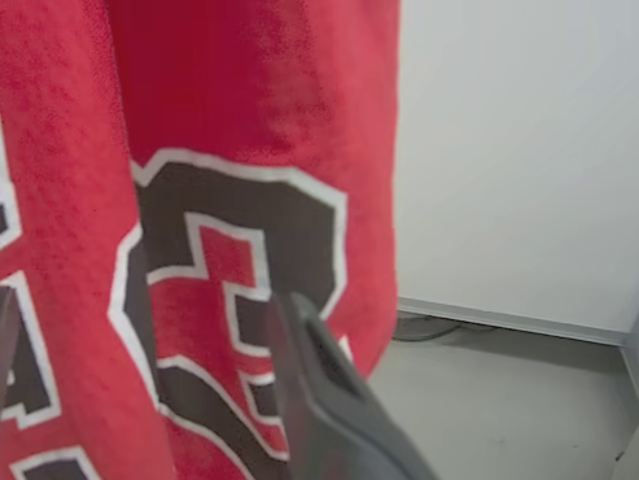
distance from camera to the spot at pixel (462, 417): 80.2 centimeters
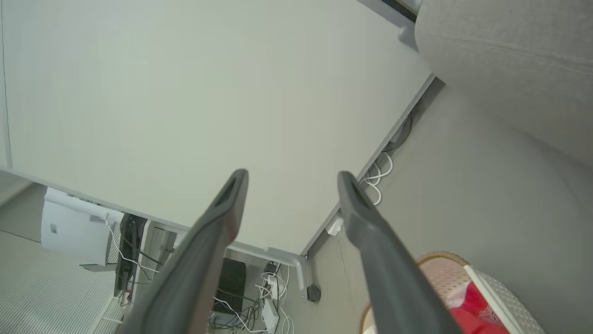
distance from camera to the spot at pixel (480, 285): 29.9 centimeters
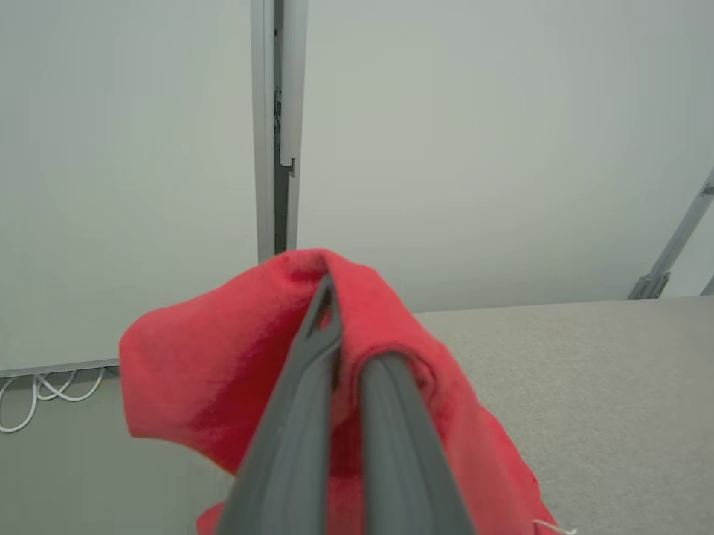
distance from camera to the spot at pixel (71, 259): 60.8 centimeters
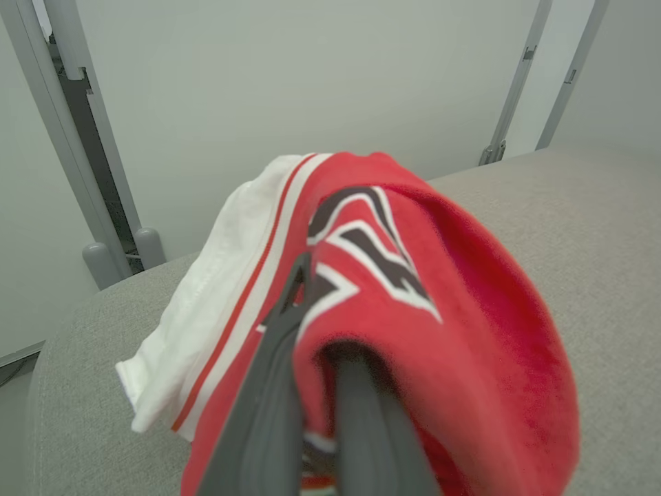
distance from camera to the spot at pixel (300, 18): 53.5 centimeters
